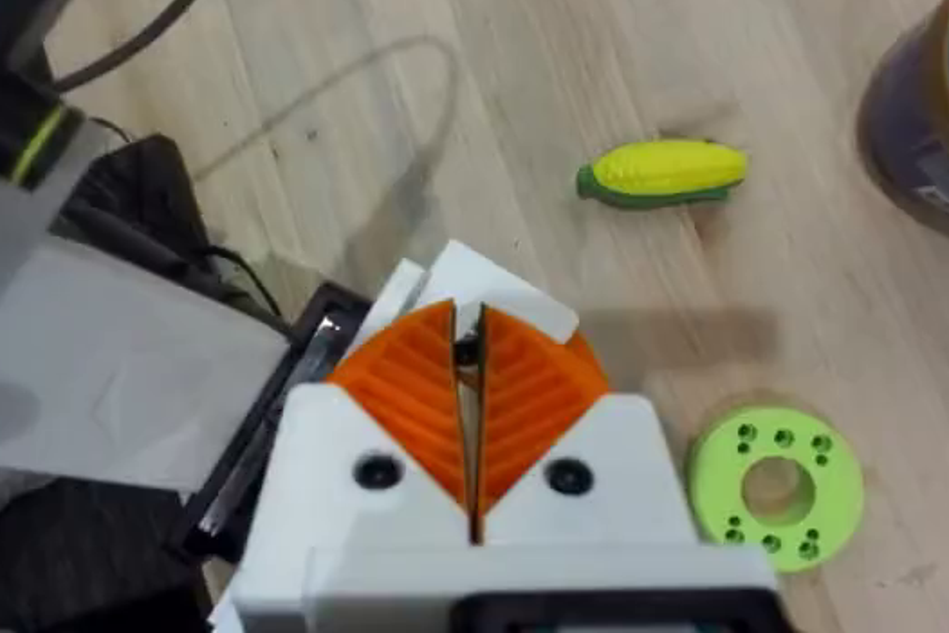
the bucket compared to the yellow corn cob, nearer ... The bucket.
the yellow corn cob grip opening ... 1.4 inches.
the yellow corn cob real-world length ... 3.5 inches.
